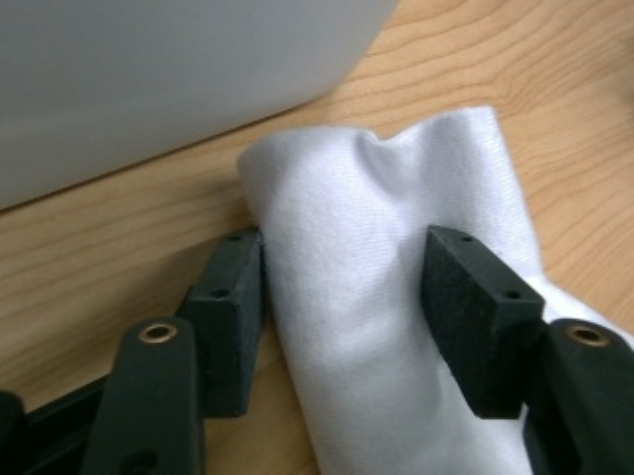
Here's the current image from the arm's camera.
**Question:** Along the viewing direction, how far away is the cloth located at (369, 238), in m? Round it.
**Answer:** around 0.10 m

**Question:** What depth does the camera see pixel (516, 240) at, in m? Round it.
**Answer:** around 0.11 m

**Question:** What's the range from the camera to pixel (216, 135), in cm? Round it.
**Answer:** around 15 cm

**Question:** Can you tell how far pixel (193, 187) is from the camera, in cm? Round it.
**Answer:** around 14 cm

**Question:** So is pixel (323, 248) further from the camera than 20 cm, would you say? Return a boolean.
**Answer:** false

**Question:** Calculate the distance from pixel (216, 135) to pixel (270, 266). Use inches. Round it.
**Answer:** around 3 in

